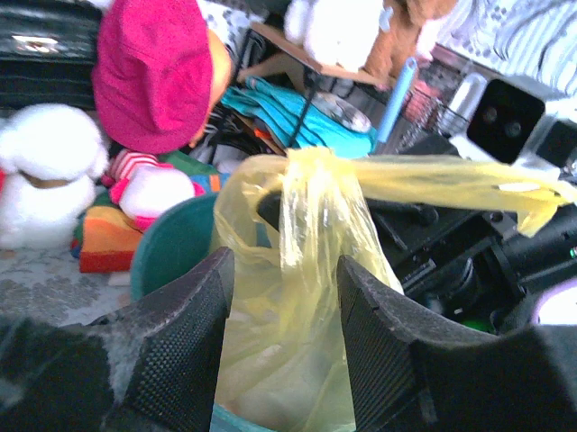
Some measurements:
Is the small white plush seen at (x=52, y=148) within a radius of 0.2 meters around the gripper fingertips?
Answer:
No.
